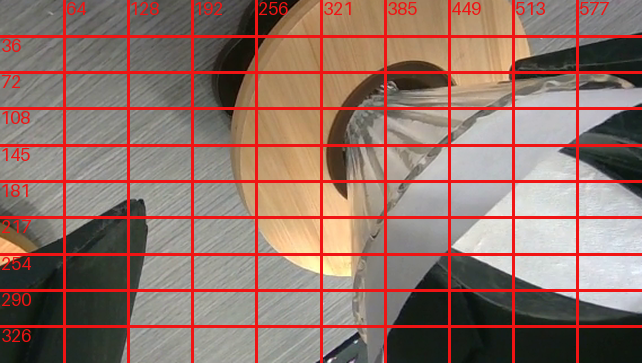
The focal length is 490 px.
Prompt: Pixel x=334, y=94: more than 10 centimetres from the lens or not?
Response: yes

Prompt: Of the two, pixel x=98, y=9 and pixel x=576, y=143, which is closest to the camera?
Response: pixel x=576, y=143

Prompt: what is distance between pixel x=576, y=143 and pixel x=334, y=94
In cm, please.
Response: 6.9 centimetres

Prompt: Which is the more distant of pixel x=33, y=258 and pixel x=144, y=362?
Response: pixel x=144, y=362

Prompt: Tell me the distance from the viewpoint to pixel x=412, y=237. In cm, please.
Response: 10.0 centimetres

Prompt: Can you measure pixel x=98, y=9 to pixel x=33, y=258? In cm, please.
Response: 14.4 centimetres

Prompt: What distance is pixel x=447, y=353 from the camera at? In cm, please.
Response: 8.8 centimetres

